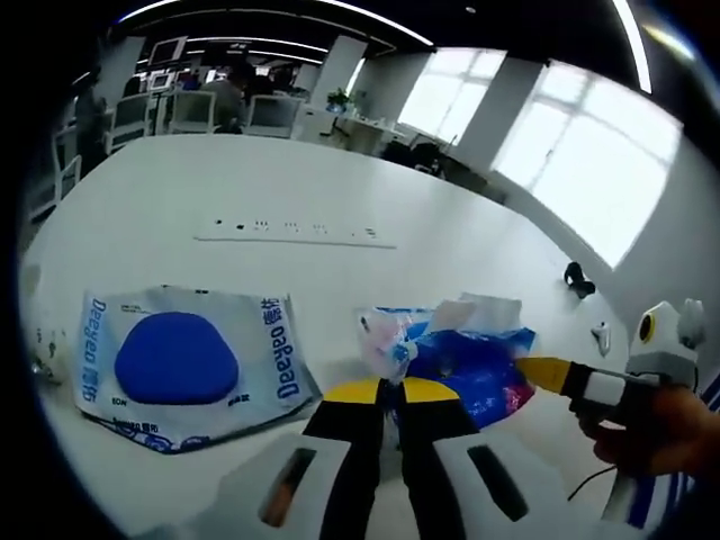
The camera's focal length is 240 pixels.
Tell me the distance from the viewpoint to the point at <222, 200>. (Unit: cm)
About 29 cm
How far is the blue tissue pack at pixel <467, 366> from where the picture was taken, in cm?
About 15 cm
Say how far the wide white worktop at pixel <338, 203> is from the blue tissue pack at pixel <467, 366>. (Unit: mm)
About 360 mm
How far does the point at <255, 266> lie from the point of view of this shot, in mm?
About 231 mm
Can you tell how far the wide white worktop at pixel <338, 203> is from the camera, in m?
About 0.41 m
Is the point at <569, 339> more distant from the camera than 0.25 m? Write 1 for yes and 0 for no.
1
